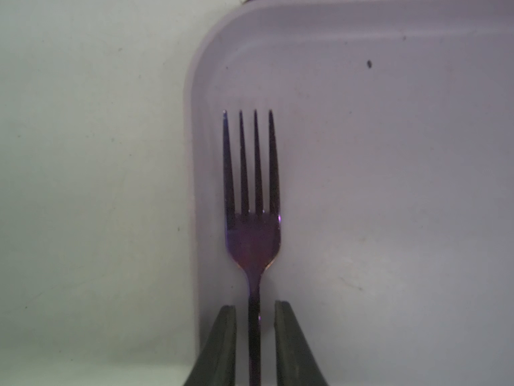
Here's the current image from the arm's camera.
The end-effector-frame vertical offset from the gripper line to the purple fork located at 252,234 comes out to 28 mm up.
The left-right offset of the purple fork located at 252,234 with respect to the end effector is 5 mm right.
In the pointing direction, the distance still to close between the jaws and the purple fork located at 252,234 is 12 mm.
